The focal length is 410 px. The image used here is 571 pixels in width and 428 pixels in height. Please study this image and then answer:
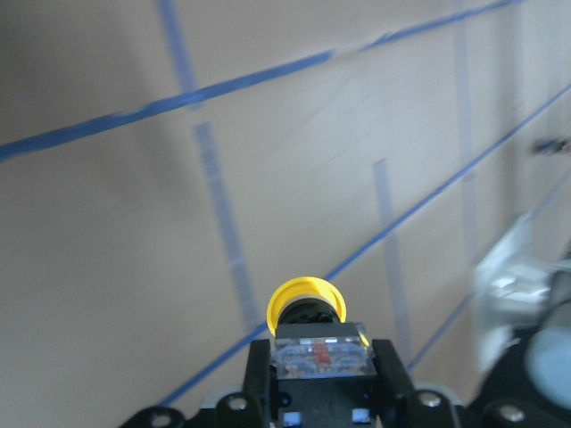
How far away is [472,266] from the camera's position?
0.788 meters

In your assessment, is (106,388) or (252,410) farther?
(106,388)

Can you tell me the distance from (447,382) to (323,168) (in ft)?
1.741

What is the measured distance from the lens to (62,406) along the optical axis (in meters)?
0.305

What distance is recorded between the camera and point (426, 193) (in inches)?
25.16

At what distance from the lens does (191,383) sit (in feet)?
1.254

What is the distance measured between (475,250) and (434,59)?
37.8cm

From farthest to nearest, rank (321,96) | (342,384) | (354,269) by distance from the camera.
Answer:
(354,269) > (321,96) > (342,384)

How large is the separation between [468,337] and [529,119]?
49.7 cm

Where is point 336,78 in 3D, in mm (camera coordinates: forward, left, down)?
(472, -56, -156)

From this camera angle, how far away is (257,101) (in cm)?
39.8

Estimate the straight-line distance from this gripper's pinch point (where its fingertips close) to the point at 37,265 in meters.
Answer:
0.224

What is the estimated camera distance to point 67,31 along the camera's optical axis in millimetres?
281

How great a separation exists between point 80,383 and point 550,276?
2.772 feet

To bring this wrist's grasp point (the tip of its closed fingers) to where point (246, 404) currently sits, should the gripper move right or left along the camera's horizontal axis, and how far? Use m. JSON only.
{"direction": "left", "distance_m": 0.024}

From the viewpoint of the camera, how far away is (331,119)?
47.3 cm

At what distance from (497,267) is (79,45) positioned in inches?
33.14

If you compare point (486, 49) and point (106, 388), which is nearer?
point (106, 388)

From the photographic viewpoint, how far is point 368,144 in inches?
20.67

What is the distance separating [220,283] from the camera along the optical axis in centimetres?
39.2

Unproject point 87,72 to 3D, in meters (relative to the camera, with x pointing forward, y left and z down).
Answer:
(0.293, 0.142, -0.102)

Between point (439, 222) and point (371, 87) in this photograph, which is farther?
point (439, 222)

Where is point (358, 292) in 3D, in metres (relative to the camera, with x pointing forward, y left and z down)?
(0.547, -0.093, 0.101)

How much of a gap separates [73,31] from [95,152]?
8.3 cm

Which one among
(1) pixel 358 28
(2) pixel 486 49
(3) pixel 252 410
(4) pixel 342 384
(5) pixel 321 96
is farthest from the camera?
(2) pixel 486 49

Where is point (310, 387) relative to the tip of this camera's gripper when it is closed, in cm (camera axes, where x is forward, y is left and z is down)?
(-2.6, 0.5, -0.2)

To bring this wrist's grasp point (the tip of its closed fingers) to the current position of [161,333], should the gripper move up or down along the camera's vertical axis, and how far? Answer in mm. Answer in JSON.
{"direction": "down", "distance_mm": 43}
